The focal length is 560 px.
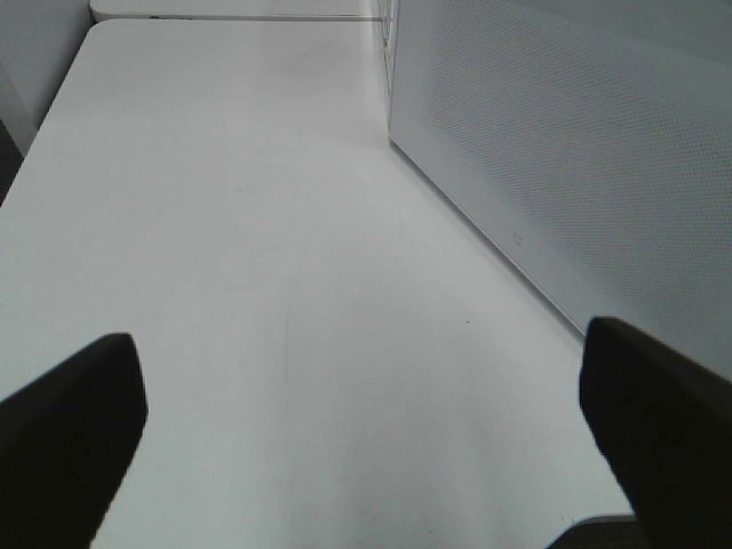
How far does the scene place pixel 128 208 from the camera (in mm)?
506

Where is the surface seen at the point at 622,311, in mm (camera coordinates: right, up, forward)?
(170, -41, 374)

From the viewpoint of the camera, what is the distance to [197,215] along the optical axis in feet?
1.645

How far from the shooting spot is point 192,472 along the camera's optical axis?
0.356 m

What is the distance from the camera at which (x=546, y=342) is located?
0.423 meters

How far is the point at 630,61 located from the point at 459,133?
170 millimetres

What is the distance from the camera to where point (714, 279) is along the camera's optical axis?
30.6 centimetres

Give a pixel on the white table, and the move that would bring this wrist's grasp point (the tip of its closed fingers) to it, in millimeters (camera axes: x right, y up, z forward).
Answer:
[287, 229], offset (-67, 49, 372)

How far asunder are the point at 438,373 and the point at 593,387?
0.958 feet

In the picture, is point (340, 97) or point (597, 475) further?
point (340, 97)

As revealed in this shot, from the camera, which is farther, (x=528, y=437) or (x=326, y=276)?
(x=326, y=276)

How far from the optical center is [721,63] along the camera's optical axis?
26.3cm

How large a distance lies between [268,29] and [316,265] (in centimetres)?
39.3

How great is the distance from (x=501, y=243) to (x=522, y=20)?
0.179m

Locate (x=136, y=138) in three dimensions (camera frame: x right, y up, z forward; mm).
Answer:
(-228, 111, 570)

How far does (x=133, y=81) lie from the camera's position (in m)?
0.634

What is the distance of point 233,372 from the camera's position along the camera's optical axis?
0.402 m

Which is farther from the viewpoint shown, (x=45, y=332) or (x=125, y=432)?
(x=45, y=332)
